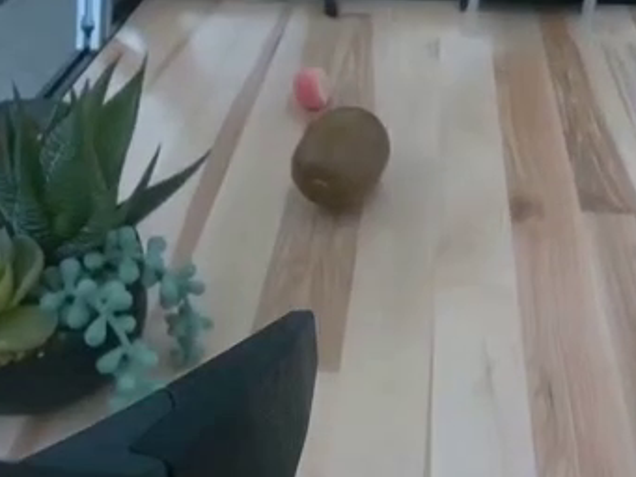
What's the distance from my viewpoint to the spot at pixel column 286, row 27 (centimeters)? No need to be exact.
around 54 cm
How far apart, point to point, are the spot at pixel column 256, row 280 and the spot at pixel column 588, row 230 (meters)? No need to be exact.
around 0.19 m
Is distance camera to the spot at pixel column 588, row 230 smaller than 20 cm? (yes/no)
no
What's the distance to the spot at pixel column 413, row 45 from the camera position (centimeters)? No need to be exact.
around 50 cm
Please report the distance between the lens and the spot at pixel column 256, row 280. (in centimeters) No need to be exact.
around 33 cm
